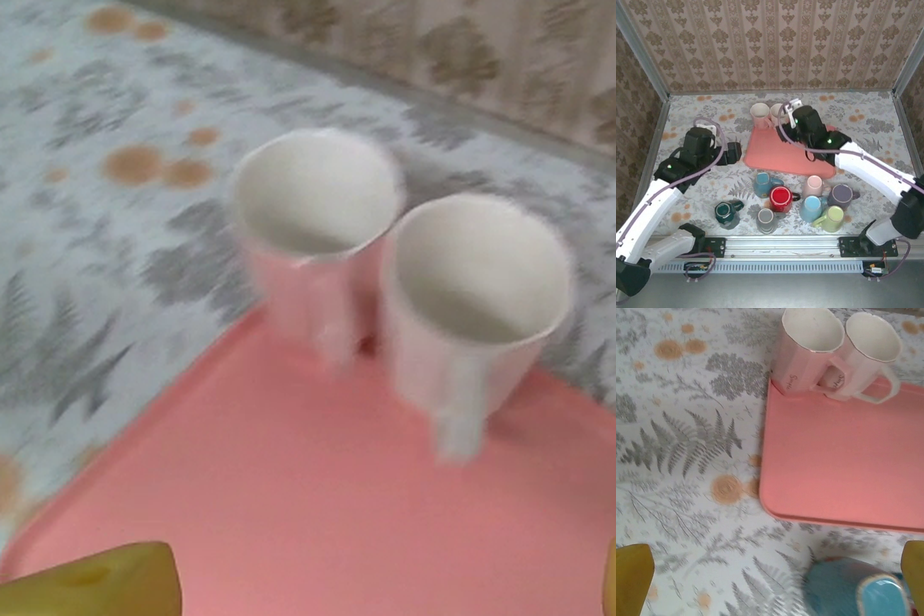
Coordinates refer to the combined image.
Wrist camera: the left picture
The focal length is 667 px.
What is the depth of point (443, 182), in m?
0.475
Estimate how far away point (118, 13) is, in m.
0.571
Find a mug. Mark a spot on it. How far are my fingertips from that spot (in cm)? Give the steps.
Where the fingertips would meet: at (392, 570), depth ≈ 9.3 cm
Mug: at (476, 293), depth ≈ 32.7 cm
Ahead = object depth - fingertip depth = 32.7 - 9.3 = 23.4 cm
Right of the fingertips ≈ 4.4 cm
Down from the fingertips ≈ -4.7 cm
Straight-line distance = √(ahead² + right² + down²) = √(23.4² + 4.4² + (-4.7)²) = 24.3 cm
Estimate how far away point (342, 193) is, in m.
0.335
